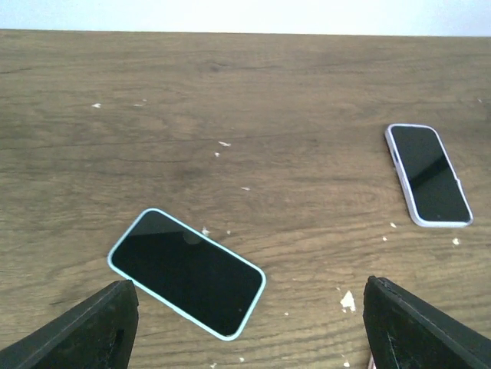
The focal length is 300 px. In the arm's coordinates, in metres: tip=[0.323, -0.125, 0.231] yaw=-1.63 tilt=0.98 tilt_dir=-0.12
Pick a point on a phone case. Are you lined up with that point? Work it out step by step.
Phone case: at (404, 184)
Spot straight below the gripper: (228, 344)
Error right in the image ≈ 0.217 m
Error up in the image ≈ 0.179 m
Image right, in the arm's axes = (cos(yaw), sin(yaw)) = (cos(-1.63), sin(-1.63)) = (-0.059, -0.998)
Image up, in the arm's axes = (-sin(yaw), cos(yaw)) = (0.998, -0.059)
Move = error right × image right + error up × image up = 0.217 × (-0.059, -0.998) + 0.179 × (0.998, -0.059) = (0.166, -0.227) m
Target = tip + move = (0.323, -0.125) + (0.166, -0.227) = (0.489, -0.352) m
Length of the move = √(0.166² + (-0.227)²) = 0.281 m
Lined up (within 0.02 m)? 0.281 ≥ 0.02, so no
